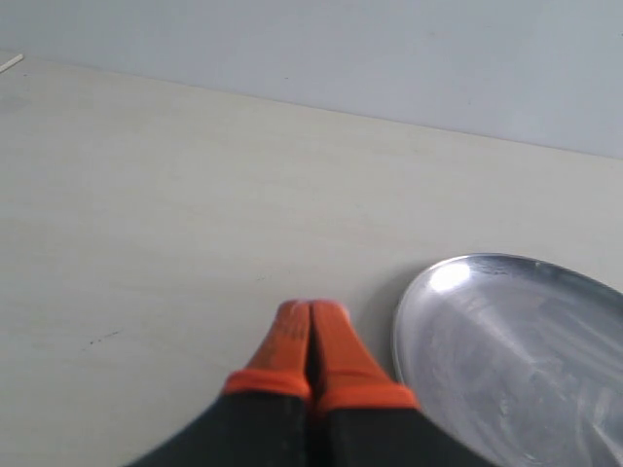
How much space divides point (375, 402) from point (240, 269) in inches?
12.50

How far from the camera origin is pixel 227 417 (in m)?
0.069

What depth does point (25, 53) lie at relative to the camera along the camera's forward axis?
0.642 m

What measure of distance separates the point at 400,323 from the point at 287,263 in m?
0.107

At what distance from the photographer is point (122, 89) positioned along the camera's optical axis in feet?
2.021

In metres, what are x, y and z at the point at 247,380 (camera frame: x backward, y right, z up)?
(-0.080, -0.010, -0.028)

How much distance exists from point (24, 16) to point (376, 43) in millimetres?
446

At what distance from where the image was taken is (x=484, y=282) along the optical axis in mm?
417

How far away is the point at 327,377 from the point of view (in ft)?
0.277

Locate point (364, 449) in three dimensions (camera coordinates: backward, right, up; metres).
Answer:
(-0.062, 0.007, -0.031)

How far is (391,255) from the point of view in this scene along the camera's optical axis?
43.3 centimetres

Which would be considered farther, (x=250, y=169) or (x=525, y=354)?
(x=250, y=169)

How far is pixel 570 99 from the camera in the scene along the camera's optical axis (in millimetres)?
652

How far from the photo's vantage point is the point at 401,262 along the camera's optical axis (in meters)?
0.427

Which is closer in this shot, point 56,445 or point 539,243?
point 56,445

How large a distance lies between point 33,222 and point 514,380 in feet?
1.269

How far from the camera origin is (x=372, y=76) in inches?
25.23

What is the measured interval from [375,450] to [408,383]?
270mm

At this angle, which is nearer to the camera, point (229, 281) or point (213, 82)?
point (229, 281)

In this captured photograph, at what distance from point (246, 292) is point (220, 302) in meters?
0.022

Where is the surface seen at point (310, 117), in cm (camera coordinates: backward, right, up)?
(-64.4, 0.1, 12.8)

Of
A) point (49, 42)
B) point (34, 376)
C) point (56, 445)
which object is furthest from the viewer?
point (49, 42)

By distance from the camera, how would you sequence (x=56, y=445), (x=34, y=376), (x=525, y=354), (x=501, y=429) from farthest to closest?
(x=525, y=354)
(x=501, y=429)
(x=34, y=376)
(x=56, y=445)
